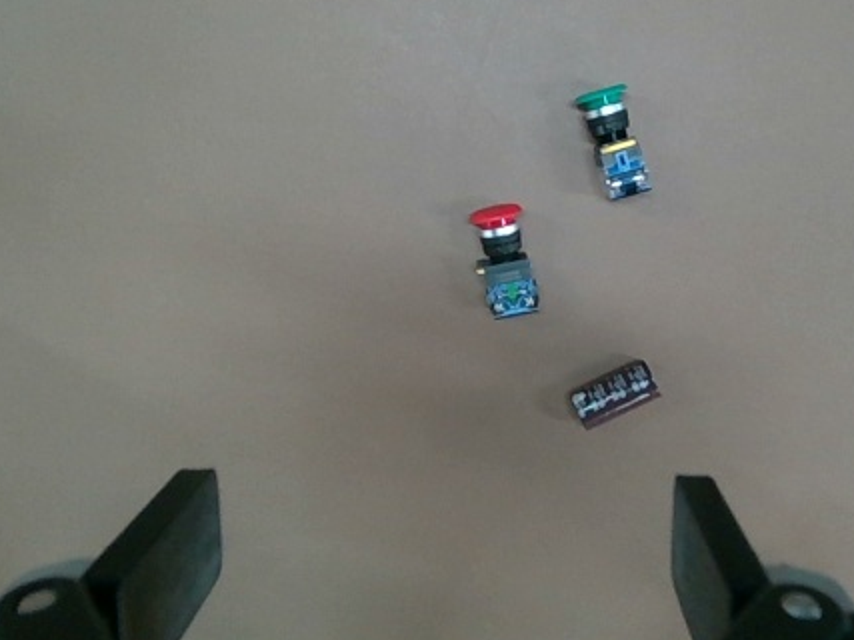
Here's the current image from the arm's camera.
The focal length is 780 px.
| the red cap @ (x=503, y=215) from gripper fingertips | 39.1 cm |
